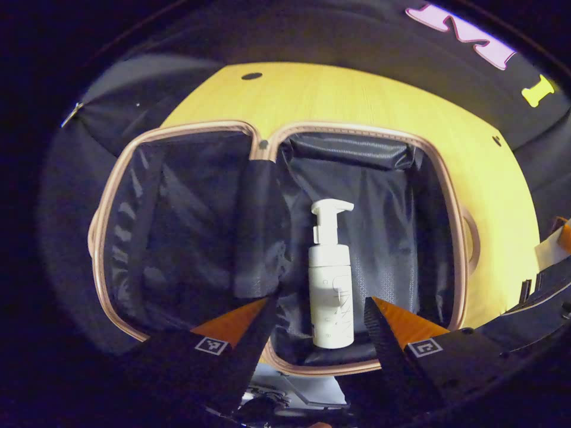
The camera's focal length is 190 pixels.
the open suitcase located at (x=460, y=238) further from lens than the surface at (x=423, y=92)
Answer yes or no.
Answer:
No
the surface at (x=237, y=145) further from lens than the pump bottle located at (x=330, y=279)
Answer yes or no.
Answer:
Yes
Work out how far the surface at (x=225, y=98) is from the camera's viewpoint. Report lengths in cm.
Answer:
34.7 centimeters
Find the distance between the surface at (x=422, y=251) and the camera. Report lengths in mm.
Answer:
201 millimeters
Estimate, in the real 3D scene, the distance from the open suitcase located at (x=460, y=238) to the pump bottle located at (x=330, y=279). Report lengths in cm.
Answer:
16.9 centimeters
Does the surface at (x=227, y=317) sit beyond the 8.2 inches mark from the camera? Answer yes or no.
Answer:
No
